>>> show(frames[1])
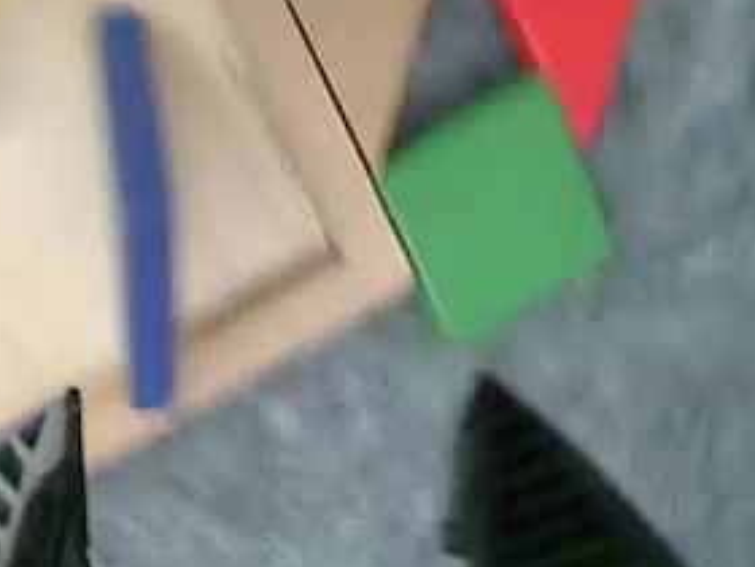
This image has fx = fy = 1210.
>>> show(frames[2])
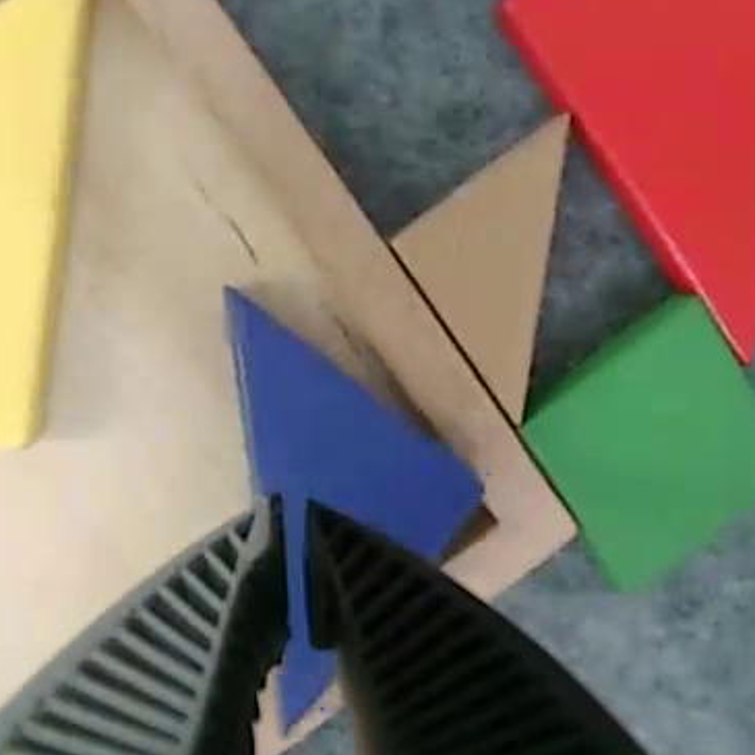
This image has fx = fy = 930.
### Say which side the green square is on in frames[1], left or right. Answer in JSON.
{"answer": "right"}

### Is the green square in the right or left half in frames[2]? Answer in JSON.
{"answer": "right"}

